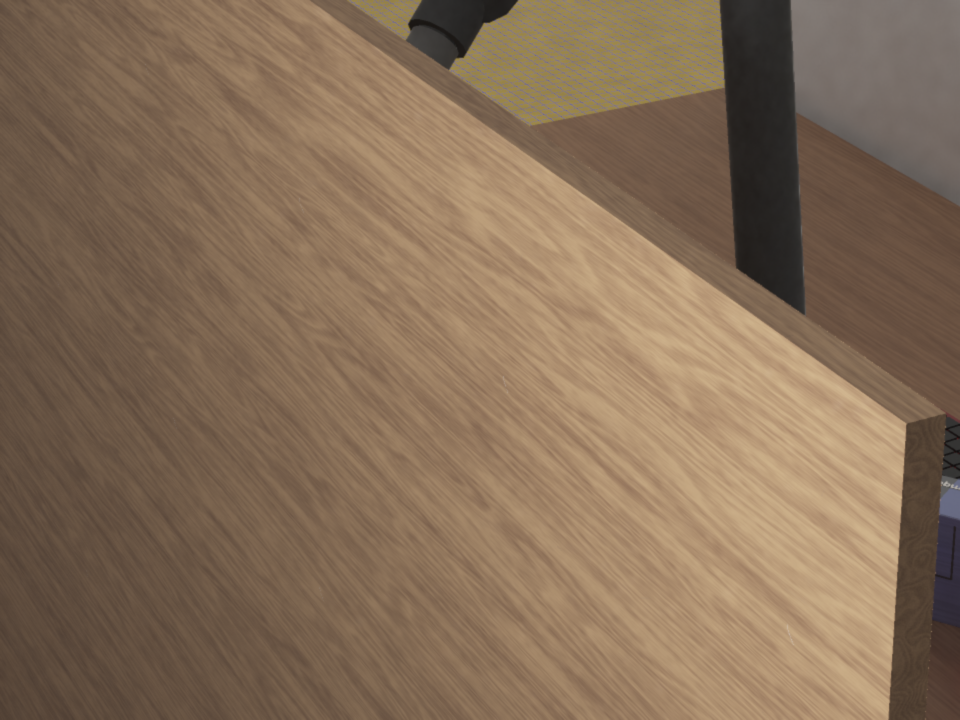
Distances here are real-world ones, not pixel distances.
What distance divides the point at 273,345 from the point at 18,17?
22.41 inches

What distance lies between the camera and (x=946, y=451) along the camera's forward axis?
2277 mm

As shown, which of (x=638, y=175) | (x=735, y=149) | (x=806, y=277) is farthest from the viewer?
(x=638, y=175)

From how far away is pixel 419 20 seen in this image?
2043 millimetres

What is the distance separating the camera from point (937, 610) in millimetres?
2054

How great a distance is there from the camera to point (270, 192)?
173.0 centimetres

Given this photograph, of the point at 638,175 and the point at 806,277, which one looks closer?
the point at 806,277

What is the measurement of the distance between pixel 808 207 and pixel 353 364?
1252 millimetres

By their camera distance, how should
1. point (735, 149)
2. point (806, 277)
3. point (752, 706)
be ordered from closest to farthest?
point (752, 706), point (735, 149), point (806, 277)

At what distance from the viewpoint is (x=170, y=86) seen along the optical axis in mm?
1877

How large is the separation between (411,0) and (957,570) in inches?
146.14

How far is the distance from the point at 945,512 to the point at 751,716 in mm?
796

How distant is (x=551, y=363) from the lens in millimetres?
1383

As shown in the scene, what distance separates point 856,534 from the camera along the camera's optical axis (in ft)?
3.717

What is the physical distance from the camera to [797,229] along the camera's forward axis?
6.569 ft

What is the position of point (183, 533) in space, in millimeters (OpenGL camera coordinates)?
(-239, -140, -2093)

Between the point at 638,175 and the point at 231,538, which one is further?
the point at 638,175

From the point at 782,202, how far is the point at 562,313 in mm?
659

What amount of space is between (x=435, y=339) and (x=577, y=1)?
4111 millimetres

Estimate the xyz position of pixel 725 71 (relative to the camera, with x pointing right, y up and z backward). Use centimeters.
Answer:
(18.5, 21.7, -195.5)

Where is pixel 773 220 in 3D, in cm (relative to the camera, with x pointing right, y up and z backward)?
(22.4, 10.7, -198.6)

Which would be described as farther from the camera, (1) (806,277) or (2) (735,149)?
(1) (806,277)

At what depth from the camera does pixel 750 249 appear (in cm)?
200.2
